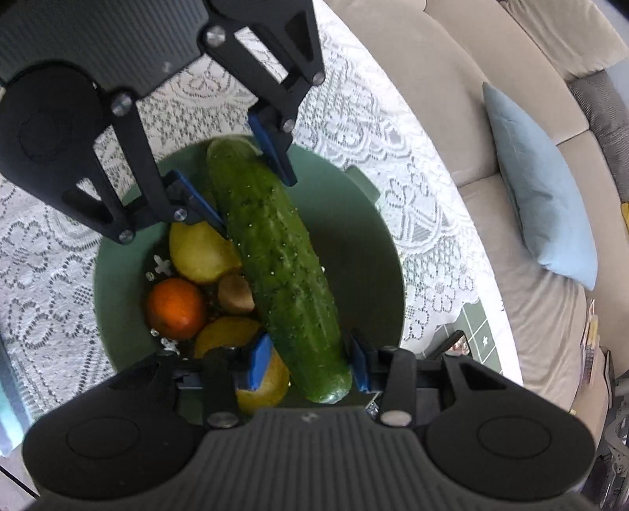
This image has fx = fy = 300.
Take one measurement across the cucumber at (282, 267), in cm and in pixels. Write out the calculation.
Actual size ≈ 3.3 cm
Endpoints: (248, 281), (315, 255)
Apparent size = √((315 - 248)² + (281 - 255)²) = 72 px
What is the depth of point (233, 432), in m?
0.050
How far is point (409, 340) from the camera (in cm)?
29.6
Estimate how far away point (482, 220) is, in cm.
44.5
